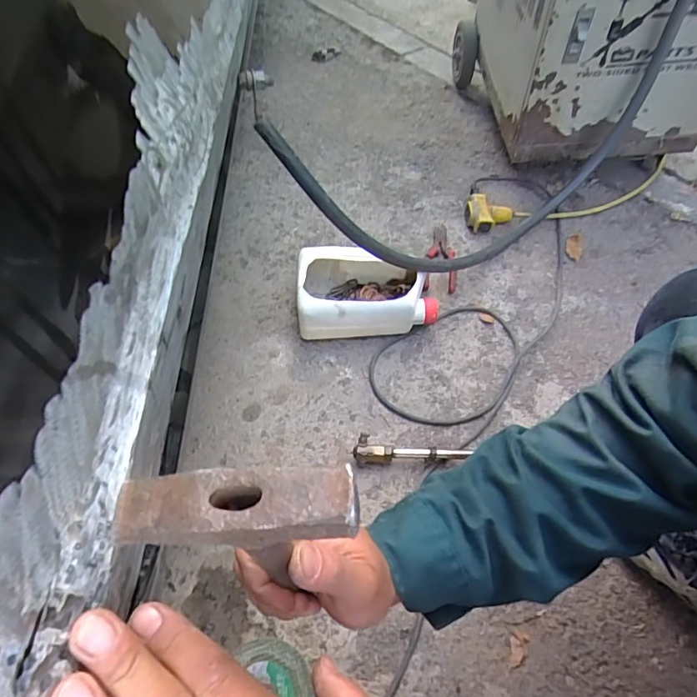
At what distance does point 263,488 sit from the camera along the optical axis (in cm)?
18.4

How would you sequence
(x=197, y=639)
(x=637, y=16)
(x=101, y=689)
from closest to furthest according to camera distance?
(x=101, y=689) → (x=197, y=639) → (x=637, y=16)

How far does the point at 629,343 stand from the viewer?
83.0 cm

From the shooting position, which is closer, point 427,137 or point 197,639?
point 197,639

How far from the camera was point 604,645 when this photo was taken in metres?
0.57

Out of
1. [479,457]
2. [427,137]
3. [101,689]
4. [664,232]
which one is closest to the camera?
[101,689]

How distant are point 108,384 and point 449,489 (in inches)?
9.61

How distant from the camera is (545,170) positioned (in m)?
1.07

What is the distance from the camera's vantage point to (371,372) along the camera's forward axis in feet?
2.62

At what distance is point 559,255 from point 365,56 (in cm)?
89.8

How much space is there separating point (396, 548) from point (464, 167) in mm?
979

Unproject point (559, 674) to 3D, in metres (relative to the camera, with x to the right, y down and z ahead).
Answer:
(0.245, 0.377, 0.557)

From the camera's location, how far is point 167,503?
184mm

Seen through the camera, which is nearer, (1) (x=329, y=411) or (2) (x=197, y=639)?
(2) (x=197, y=639)

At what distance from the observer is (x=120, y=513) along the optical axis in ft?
0.62

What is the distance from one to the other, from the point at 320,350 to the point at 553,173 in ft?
2.25

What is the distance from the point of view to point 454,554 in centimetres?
32.8

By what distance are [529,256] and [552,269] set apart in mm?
51

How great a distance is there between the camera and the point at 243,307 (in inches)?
34.59

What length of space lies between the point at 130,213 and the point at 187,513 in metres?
0.18

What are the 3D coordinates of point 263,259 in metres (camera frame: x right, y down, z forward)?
(-0.168, -0.177, 0.957)

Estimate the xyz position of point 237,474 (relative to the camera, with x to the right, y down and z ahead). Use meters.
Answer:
(-0.043, 0.049, 0.187)
